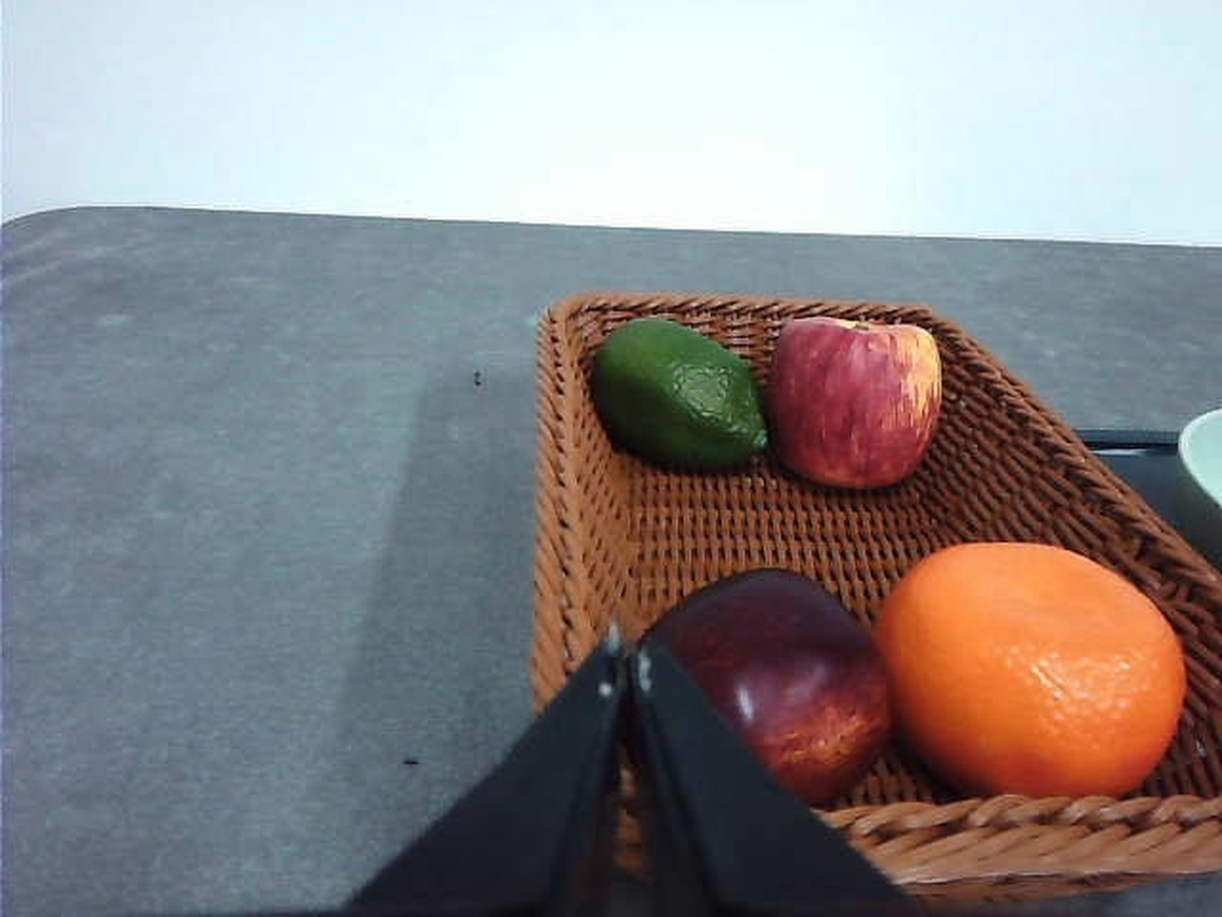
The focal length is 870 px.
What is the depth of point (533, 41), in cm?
63.4
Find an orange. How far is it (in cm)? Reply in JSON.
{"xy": [1032, 669], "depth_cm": 21.1}
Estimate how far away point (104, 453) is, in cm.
38.2
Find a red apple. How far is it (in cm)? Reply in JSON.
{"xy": [858, 400], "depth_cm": 33.7}
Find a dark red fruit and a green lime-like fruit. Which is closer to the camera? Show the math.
Dark red fruit: pixel (783, 677), depth ≈ 20.2 cm
Green lime-like fruit: pixel (678, 396), depth ≈ 35.1 cm
Depths: 20.2 < 35.1
Answer: dark red fruit
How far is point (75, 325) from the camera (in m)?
0.49
